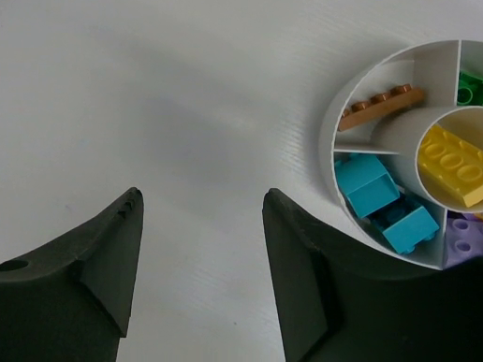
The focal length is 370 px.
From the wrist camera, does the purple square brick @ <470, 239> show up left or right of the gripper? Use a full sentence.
To line up with the purple square brick @ <470, 239>, the gripper must shift right.
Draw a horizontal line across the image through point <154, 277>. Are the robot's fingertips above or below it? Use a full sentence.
In the image, the robot's fingertips are above point <154, 277>.
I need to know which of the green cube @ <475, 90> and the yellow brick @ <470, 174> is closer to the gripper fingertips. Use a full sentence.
Among the green cube @ <475, 90> and the yellow brick @ <470, 174>, the end effector's fingertips are closer to the yellow brick.
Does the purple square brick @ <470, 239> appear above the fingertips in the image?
No.
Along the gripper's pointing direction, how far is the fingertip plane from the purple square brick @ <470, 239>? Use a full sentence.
The gripper's remaining advance to be level with the purple square brick @ <470, 239> is 1.9 cm.
